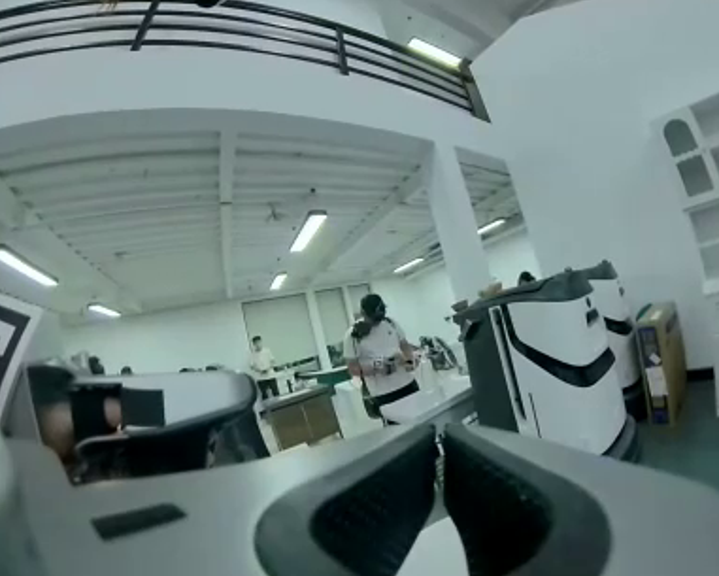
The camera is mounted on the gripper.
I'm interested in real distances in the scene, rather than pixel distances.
The segment joining point (282,233) and point (485,350) has a length of 3.31 meters.
Out of point (387,78) and point (282,233), closest to the camera is point (387,78).
From the lens, point (567,34) is about 1.51 meters away.
